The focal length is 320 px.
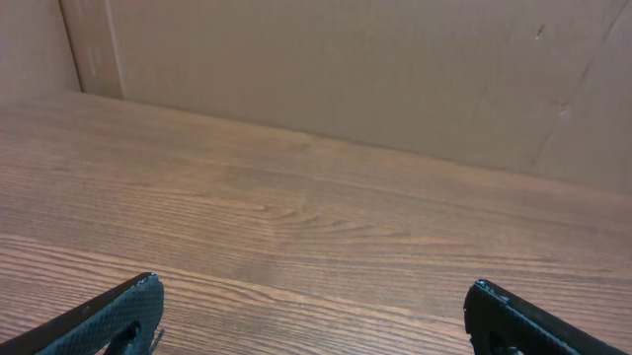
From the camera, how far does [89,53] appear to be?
608mm

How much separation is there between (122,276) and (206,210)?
117 mm

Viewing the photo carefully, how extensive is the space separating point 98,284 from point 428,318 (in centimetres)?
29.6

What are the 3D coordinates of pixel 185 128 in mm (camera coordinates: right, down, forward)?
(-234, -88, 566)

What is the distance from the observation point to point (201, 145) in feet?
1.71

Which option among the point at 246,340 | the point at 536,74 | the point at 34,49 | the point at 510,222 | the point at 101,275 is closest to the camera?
the point at 246,340

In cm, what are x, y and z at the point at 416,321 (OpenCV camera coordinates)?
(9.0, 13.1, 29.1)

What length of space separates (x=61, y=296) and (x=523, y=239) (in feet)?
1.70

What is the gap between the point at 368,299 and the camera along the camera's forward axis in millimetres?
305

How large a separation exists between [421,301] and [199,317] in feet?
0.67

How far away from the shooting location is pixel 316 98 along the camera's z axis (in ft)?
1.95

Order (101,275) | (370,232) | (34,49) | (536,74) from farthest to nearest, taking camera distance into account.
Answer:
(34,49) > (536,74) > (370,232) > (101,275)

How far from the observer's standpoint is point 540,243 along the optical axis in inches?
16.87

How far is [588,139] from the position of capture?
575mm

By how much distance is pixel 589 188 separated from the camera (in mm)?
608

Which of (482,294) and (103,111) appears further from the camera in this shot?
(103,111)

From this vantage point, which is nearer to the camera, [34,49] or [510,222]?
[510,222]

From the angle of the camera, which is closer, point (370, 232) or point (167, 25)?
point (370, 232)

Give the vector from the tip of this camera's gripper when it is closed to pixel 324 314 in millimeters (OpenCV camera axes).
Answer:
(7, 87, 188)

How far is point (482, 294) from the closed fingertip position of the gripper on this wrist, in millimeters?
47

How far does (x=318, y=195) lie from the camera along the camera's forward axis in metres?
0.45

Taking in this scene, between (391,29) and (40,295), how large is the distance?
1.805 feet

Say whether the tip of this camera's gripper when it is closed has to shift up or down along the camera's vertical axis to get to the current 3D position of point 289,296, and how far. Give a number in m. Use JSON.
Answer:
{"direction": "down", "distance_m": 0.075}

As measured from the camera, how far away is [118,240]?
12.61 inches

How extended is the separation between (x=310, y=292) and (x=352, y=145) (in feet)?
1.18

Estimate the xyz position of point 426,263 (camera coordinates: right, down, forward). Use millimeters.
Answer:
(123, 97, 361)

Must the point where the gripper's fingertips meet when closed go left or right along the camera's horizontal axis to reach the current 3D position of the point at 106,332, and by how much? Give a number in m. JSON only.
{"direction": "left", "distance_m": 0.046}
